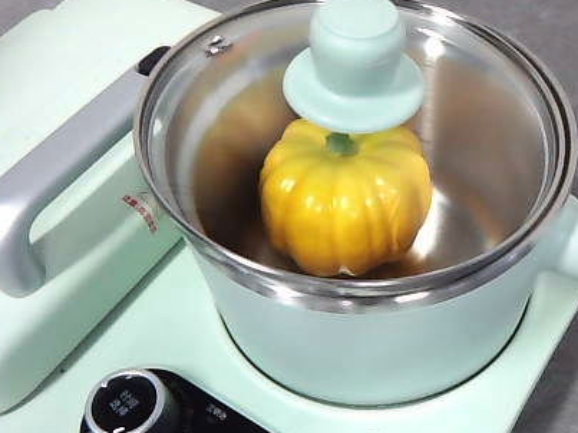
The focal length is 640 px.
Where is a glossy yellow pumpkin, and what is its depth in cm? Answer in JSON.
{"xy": [346, 197], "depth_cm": 27.8}
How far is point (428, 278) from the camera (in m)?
0.20
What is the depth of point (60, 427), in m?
0.28
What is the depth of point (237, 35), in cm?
26.7
